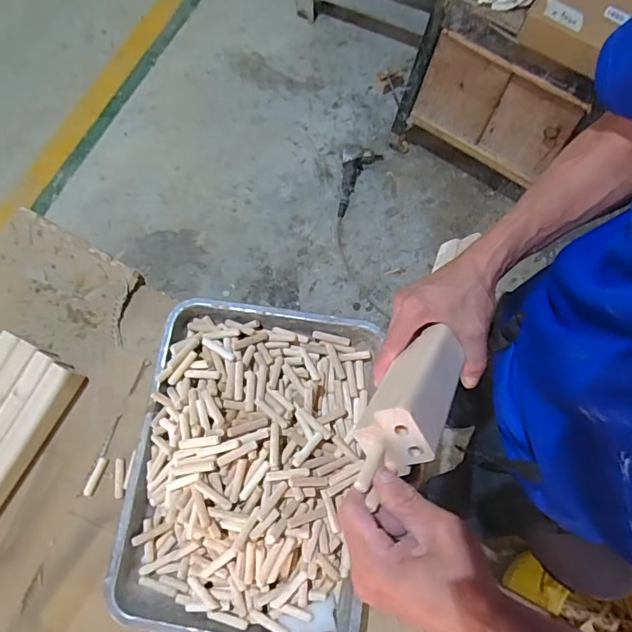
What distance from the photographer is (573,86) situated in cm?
109.6

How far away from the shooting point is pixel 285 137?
1.64 metres

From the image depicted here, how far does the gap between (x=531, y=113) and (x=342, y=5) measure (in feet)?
2.62

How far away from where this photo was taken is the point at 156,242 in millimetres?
1528

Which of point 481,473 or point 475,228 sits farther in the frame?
point 475,228

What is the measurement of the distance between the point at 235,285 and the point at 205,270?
0.11 m

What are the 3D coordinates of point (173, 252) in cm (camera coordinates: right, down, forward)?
(-45.6, -20.3, 153.6)

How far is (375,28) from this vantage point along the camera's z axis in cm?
168.4

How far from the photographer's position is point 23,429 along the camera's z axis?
59.9 centimetres

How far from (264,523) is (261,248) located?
109.7 centimetres

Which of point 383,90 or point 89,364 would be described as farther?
point 383,90

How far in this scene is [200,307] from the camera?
62.8 centimetres

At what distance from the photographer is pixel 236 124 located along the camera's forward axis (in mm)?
1615

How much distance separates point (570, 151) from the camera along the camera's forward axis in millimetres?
455

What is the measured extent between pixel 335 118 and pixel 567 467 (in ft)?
4.90

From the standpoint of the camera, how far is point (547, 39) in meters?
1.03

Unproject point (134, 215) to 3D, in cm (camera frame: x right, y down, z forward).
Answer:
(-58.3, -32.3, 154.6)

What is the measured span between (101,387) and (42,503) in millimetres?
160

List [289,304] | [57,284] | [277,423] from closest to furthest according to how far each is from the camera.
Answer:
[277,423]
[57,284]
[289,304]

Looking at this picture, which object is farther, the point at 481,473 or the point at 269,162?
the point at 269,162

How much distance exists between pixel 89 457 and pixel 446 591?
50.3 cm

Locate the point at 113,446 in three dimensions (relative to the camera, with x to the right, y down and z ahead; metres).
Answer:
(-0.268, 0.174, 0.624)

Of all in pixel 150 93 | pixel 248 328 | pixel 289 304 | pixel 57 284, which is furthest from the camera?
pixel 150 93
